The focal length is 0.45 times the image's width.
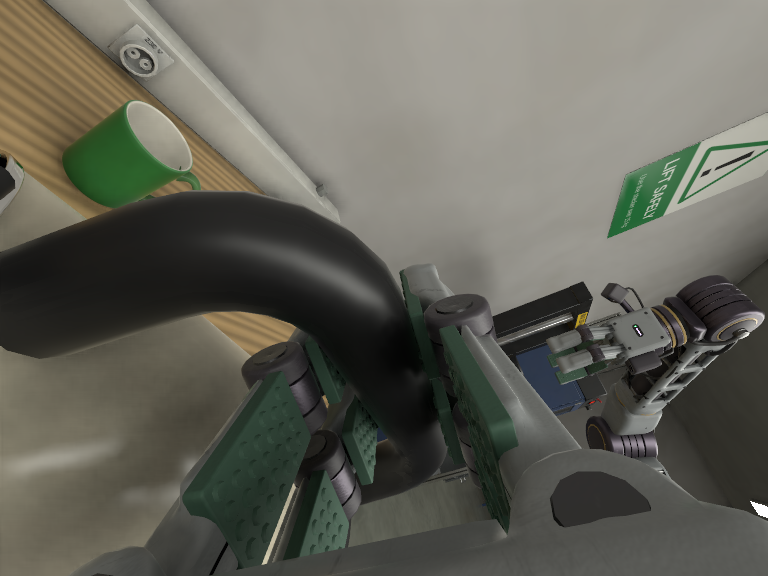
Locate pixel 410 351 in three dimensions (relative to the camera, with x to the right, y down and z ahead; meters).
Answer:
(0.007, 0.016, 0.091)

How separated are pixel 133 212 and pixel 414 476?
5.28 inches

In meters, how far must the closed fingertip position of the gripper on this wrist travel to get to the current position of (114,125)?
0.386

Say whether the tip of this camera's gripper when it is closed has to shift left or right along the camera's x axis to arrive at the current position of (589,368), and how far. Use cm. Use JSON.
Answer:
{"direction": "right", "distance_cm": 33.8}

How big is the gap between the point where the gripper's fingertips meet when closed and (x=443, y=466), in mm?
2990

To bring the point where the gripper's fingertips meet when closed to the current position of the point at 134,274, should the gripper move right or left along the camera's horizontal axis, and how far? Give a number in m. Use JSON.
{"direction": "left", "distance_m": 0.044}

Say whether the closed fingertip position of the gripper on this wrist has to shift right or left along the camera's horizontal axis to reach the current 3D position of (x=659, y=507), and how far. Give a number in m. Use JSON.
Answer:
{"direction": "right", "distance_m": 0.022}

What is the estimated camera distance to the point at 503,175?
3.241ft

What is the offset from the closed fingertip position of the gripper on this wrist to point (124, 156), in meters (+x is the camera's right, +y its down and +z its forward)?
(-0.256, -0.153, 0.227)

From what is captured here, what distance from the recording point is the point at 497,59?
0.693 meters

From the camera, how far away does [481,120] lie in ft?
2.652

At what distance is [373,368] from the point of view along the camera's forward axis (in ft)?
0.279

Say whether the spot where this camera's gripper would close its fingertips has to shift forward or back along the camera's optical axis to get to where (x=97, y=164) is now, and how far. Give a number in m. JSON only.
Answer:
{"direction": "forward", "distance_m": 0.232}

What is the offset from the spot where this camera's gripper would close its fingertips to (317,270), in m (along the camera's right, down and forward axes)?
(-0.014, -0.028, -0.061)

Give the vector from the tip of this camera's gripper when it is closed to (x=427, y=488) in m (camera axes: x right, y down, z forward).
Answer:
(0.407, 1.860, 3.265)

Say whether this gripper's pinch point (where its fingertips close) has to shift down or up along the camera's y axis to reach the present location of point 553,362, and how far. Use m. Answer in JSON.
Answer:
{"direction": "down", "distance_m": 0.104}

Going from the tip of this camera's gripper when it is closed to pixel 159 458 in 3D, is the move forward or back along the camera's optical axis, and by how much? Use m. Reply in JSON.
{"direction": "back", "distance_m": 0.034}

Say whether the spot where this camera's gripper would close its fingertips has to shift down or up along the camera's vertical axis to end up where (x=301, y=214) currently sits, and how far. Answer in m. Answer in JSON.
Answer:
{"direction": "up", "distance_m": 0.038}

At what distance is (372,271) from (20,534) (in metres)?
0.084

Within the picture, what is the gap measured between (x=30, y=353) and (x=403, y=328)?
7.4 centimetres
